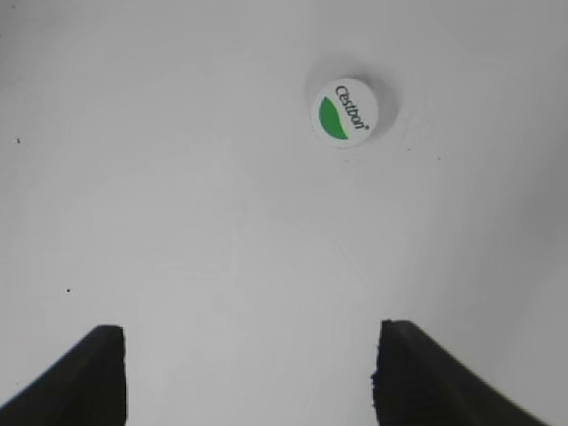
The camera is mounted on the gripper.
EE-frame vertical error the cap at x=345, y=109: 29 mm up
